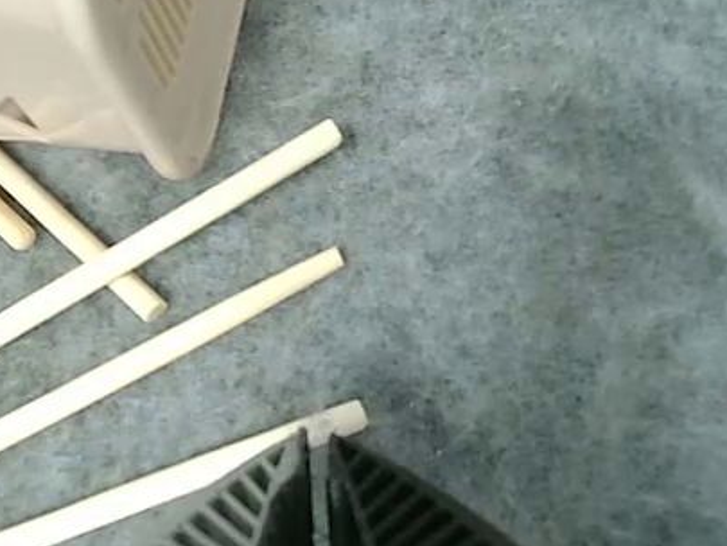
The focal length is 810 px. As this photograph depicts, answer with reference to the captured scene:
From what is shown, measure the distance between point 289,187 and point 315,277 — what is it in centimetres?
2.0

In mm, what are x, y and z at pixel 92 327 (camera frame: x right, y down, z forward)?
(-54, 11, 164)

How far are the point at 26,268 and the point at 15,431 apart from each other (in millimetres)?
33

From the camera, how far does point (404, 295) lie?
0.520ft

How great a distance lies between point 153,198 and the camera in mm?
168

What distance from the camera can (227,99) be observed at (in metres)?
0.173

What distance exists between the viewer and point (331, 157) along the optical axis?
167mm

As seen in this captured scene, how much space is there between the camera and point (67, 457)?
0.526 feet

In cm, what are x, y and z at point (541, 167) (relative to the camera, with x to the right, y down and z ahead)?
(3.5, -2.1, 16.0)

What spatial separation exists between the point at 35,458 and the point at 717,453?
0.428 ft

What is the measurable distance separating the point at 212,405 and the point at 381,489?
0.056 m

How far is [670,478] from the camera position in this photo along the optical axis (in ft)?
0.473

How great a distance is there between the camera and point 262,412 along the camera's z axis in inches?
6.19

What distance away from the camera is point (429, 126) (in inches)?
6.50

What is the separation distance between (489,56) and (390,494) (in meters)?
0.095

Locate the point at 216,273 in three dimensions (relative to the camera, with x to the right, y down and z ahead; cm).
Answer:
(-3.0, 0.0, 16.4)

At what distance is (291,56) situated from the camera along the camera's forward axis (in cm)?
17.3

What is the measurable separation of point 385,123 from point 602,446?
0.076m
